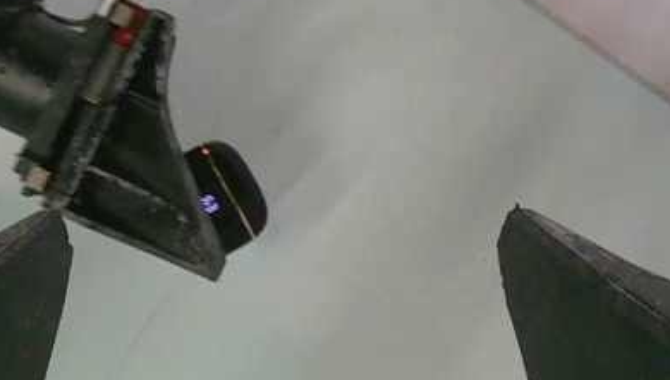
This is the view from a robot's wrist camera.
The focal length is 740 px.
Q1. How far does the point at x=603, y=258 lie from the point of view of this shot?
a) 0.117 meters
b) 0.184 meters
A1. a

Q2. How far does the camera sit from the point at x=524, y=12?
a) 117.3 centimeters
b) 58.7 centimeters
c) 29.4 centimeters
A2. b

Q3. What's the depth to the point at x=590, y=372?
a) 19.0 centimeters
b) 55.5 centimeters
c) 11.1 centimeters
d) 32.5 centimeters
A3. c

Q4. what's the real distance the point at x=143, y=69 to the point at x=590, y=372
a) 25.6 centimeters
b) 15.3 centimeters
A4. a

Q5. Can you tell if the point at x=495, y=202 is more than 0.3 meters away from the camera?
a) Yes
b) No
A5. a

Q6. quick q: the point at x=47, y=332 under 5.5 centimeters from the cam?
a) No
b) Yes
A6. a

